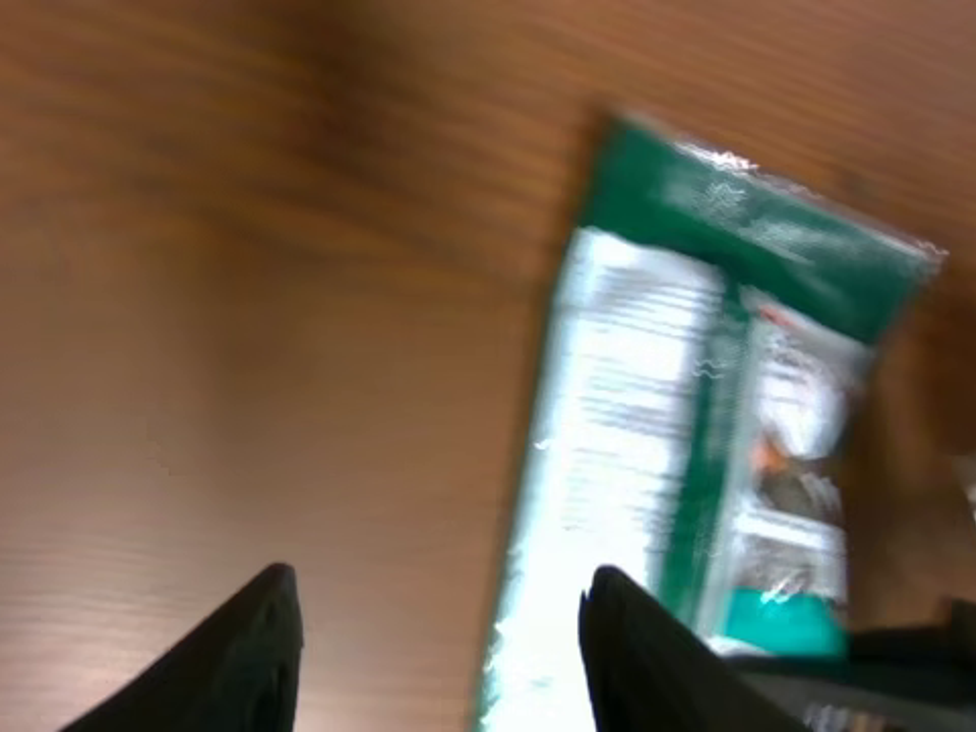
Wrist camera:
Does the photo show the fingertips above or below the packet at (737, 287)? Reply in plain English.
In the photo, the fingertips are below the packet at (737, 287).

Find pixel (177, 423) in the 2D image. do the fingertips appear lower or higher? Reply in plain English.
The fingertips are lower in the 2D image.

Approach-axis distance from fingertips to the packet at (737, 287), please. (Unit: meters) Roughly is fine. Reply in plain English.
To be level with the packet at (737, 287), the gripper must still advance 0.17 m.

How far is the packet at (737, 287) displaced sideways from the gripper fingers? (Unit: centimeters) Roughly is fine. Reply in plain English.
The left/right displacement of the packet at (737, 287) relative to the tool tip is 12 cm right.

